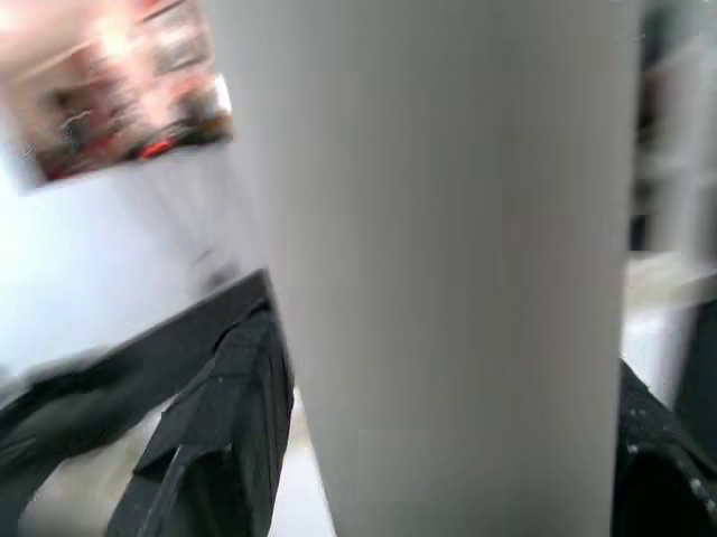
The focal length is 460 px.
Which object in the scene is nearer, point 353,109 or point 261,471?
point 353,109

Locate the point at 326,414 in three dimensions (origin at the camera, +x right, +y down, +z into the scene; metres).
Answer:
(-0.004, 0.020, 0.059)

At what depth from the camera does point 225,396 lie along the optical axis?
0.064m

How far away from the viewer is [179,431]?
62 mm

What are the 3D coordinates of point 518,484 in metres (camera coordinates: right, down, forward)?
(0.020, 0.027, 0.055)

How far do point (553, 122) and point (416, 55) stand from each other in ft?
0.047

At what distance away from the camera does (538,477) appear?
55 mm

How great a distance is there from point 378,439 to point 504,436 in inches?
0.60

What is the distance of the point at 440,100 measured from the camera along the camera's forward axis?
0.041 m

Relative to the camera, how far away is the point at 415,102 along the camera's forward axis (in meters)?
0.041

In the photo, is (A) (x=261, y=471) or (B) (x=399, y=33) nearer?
(B) (x=399, y=33)

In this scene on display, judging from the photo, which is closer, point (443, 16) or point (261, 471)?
point (443, 16)

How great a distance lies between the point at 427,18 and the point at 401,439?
0.151 ft

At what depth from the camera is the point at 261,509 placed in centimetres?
6.7

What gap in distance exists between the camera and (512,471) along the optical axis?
55 millimetres

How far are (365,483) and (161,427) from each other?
0.030m

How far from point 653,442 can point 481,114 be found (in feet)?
0.158

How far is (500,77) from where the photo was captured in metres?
0.040

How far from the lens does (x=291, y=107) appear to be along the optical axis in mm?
46

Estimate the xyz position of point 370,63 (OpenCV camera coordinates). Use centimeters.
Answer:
(0.1, -1.8, 4.1)

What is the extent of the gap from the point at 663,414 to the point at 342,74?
0.204ft
